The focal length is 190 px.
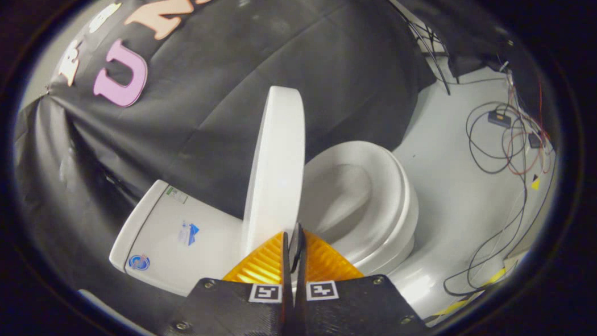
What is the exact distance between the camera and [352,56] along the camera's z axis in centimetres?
47.6

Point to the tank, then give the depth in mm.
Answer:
(171, 235), 340 mm

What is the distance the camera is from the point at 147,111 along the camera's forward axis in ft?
1.525

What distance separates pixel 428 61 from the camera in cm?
55.2

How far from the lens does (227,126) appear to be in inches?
21.99

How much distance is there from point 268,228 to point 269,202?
0.023m

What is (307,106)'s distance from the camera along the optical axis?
563mm

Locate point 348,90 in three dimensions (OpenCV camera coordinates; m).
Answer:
(0.167, -0.288, 0.546)

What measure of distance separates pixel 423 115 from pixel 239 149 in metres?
0.741

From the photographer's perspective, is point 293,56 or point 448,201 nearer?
point 448,201

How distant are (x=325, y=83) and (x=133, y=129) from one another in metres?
0.723

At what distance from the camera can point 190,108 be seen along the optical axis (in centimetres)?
49.9

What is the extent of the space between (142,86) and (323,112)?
0.653 metres

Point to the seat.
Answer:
[377,202]

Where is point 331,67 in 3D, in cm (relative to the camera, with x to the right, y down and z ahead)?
(10.7, -35.5, 49.6)

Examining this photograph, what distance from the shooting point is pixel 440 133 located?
50.7 centimetres

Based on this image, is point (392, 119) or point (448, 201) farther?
point (392, 119)

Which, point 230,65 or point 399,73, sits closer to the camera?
point 230,65

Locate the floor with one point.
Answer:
[452,202]

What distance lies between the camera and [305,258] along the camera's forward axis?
10.2 centimetres

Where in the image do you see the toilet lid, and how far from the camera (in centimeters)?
(276,162), 13.5 centimeters
